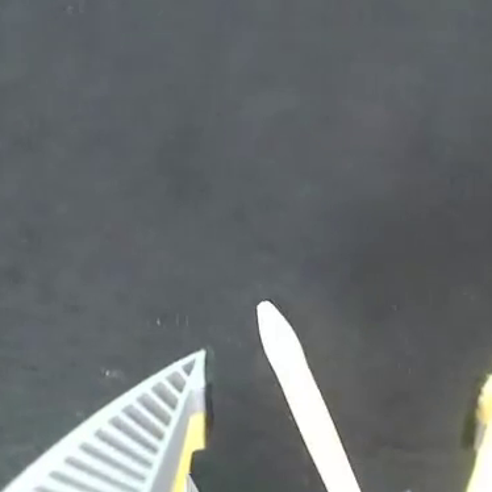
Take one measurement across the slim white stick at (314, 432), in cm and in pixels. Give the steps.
True span ~ 1.3 cm
Endpoints: (302, 438), (334, 425)
Span in pixels = sqrt((334 - 302)**2 + (438 - 425)**2) = 35 px
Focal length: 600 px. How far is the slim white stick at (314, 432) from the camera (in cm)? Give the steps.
Distance from the camera = focal length * true span / span in pixels = 600 * 1.3 / 35 = 22.3 cm
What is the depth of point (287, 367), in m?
0.214
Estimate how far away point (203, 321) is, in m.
0.205
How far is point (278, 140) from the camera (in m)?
0.190
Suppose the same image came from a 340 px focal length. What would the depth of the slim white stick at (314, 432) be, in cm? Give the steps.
Distance from the camera = focal length * true span / span in pixels = 340 * 1.3 / 35 = 12.6 cm
